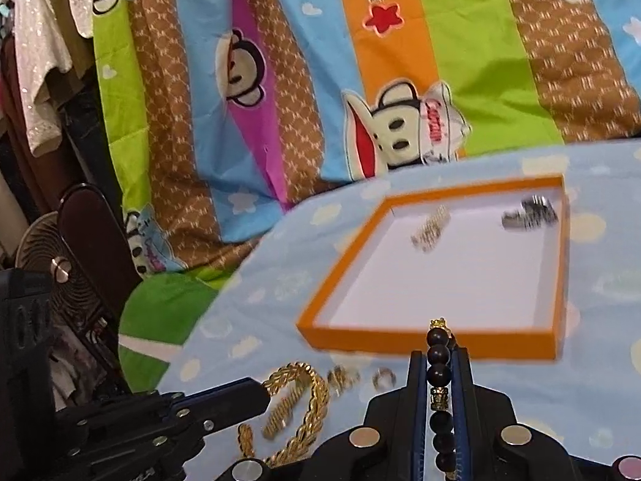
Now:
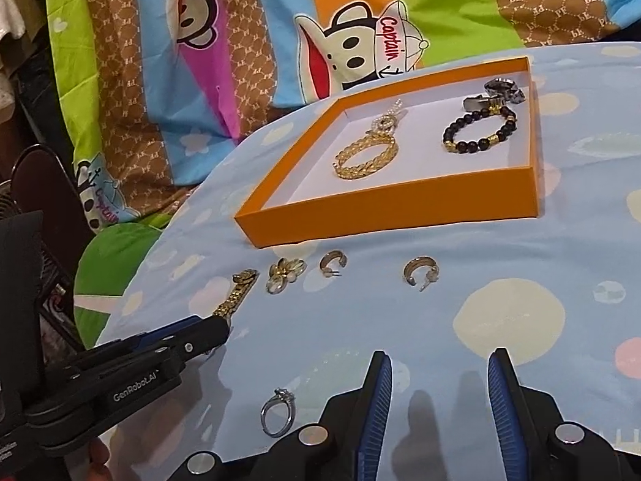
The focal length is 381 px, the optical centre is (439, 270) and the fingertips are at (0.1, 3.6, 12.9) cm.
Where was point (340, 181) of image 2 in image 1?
[390, 305]
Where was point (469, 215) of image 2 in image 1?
[499, 357]
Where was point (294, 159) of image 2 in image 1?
[345, 266]
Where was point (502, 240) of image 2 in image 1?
[524, 382]
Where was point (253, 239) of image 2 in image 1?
[311, 341]
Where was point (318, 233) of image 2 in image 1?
[371, 349]
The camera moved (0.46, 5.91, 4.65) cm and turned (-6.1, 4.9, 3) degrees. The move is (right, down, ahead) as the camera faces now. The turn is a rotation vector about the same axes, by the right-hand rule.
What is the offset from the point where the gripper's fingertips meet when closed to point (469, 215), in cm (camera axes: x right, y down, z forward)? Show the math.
Match in image 1: (499, 357)
Lens distortion: small
Without the rotation = (499, 357) rotated by (6.1, -4.9, -3) degrees = (468, 312)
Parallax in y = 312 - 215 = 97 px
Pixels from centre = 312 - 270 = 42 px
Depth = (focal length * move down - pixels from centre * move ahead) / parallax = (381 * 5.91 - 42 * 4.65) / 97 = (2251.71 - 195.3) / 97 = 2056.41 / 97 = 21.2 cm
Right of the camera = (x - centre x) * depth / focal length = (469 - 439) * 21.2 / 381 = 1.7 cm
Down from the camera = (y - centre y) * depth / focal length = (215 - 270) * 21.2 / 381 = -3.1 cm
Offset = (right, down, depth) - fingertips = (1.7, -3.1, 21.2) - (0.1, 3.6, 12.9) = (1.6, -6.7, 8.3) cm
Would closing now pinch that exact spot? no
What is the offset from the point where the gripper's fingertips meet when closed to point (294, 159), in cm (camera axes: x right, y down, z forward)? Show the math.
Match in image 1: (345, 266)
Lens distortion: too large to triangulate
Estimated depth ≈ 30.9 cm
Right of the camera ≈ -12.8 cm
Down from the camera ≈ -9.8 cm
Offset = (right, down, depth) - fingertips = (-12.8, -9.8, 30.9) - (0.1, 3.6, 12.9) = (-12.9, -13.4, 18.0) cm
Would closing now pinch that exact spot? no
